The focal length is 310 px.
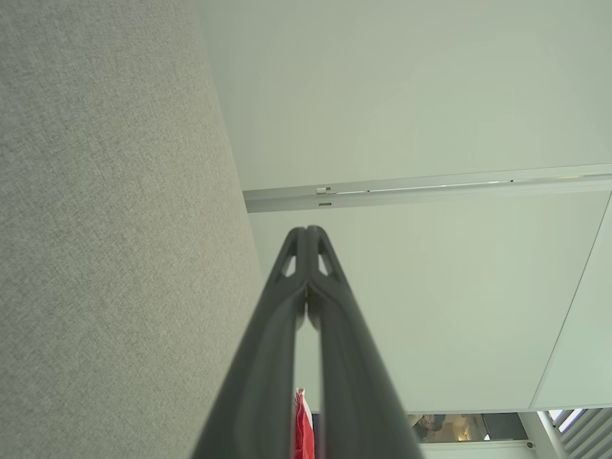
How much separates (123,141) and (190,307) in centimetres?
16.0

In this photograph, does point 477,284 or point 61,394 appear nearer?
point 61,394

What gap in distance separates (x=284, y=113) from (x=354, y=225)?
14.10 inches

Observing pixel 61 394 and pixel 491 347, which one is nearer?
pixel 61 394

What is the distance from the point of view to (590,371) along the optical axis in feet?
3.74

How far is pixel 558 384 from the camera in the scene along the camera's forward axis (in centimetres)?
119.7

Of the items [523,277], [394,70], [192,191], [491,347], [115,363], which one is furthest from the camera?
[491,347]

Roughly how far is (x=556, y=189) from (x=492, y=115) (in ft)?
0.90

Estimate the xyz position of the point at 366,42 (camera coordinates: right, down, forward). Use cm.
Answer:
(12.5, -38.5, 62.1)

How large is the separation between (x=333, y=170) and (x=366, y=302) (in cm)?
46.6

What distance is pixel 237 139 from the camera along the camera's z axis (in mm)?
748

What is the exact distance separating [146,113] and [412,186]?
0.69 m

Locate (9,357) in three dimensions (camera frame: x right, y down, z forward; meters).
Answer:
(-0.140, 0.061, 0.136)

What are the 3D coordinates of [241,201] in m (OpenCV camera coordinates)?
(-0.101, -0.045, 0.482)

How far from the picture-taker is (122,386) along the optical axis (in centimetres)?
20.4

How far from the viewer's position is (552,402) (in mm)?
1250

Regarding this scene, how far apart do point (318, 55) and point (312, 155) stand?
22.1cm

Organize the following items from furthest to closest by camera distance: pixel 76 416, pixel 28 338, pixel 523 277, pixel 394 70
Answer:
pixel 523 277, pixel 394 70, pixel 76 416, pixel 28 338

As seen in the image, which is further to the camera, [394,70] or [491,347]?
[491,347]

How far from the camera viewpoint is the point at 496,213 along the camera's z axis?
830 mm

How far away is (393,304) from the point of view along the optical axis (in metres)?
1.02

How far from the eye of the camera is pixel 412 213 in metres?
0.84

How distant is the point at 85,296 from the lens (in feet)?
0.58
